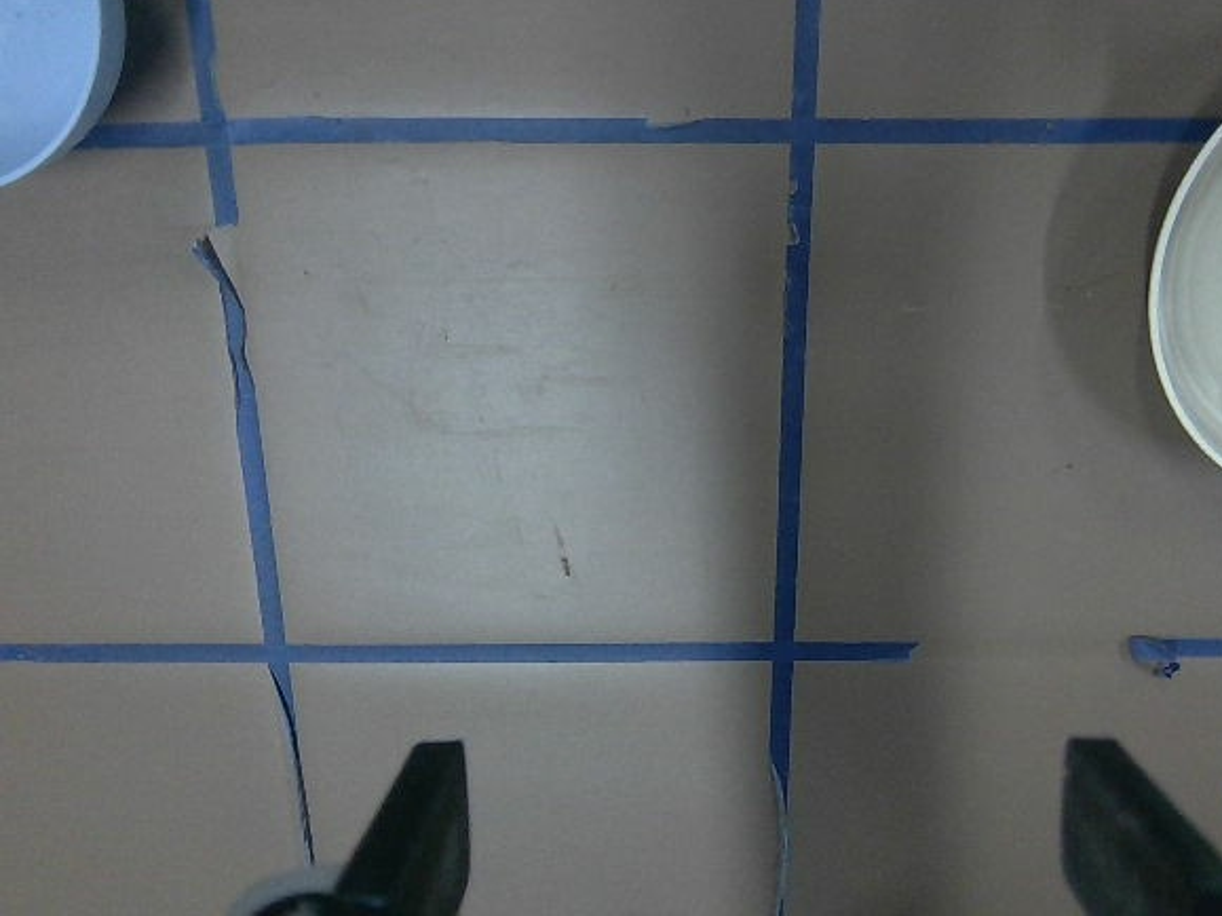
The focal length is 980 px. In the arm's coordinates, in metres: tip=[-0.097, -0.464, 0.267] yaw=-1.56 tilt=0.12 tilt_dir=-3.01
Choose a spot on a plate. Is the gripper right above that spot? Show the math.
Plate: pixel (1204, 326)
Where the gripper would land: (702, 396)
Offset right in the picture: about 0.212 m
Offset up in the picture: about 0.027 m
Picture right, in the arm's axes = (cos(yaw), sin(yaw)) = (cos(-1.56), sin(-1.56)) = (0.011, -1.000)
Picture up, in the arm's axes = (-sin(yaw), cos(yaw)) = (1.000, 0.011)
Move = offset right * picture right + offset up * picture up = 0.212 * (0.011, -1.000) + 0.027 * (1.000, 0.011) = (0.029, -0.212) m
Goal = tip + move = (-0.097, -0.464) + (0.029, -0.212) = (-0.068, -0.676) m
Length of the move = sqrt(0.029^2 + (-0.212)^2) = 0.214 m
Lined up (within 0.02 m)? 0.214 >= 0.02, so no
